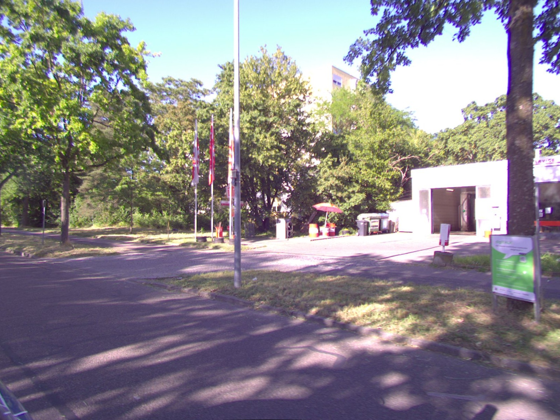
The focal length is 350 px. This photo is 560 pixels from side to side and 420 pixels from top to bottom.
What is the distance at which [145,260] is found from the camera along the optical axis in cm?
1444

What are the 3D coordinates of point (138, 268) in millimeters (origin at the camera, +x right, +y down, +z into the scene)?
(-4958, 1998, 12077)

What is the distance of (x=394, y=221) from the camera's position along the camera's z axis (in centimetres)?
2627

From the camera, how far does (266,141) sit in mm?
22062

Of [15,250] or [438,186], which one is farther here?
[438,186]

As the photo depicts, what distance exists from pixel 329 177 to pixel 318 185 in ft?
3.10

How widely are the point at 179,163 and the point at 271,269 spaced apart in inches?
1238

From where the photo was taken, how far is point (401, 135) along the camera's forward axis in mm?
26377

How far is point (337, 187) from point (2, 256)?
2034 cm

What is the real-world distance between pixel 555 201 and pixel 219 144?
22.5 metres

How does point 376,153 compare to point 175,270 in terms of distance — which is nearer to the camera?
point 175,270

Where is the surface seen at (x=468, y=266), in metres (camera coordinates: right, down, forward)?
(5.36, 1.58, 10.14)

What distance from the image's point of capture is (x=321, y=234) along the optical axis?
2555 cm

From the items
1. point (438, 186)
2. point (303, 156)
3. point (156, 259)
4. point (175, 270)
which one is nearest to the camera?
point (175, 270)

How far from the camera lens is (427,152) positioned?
31.9 meters

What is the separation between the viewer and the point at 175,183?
39.6 meters

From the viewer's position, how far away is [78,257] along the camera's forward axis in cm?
1561

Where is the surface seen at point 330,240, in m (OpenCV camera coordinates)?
(3.08, 1.84, 21.36)

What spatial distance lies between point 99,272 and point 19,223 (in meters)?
52.1

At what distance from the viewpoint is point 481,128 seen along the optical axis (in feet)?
133

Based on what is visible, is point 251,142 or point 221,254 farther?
point 251,142

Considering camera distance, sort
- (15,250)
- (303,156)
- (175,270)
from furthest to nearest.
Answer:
(303,156) > (15,250) > (175,270)

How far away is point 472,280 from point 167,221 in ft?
122
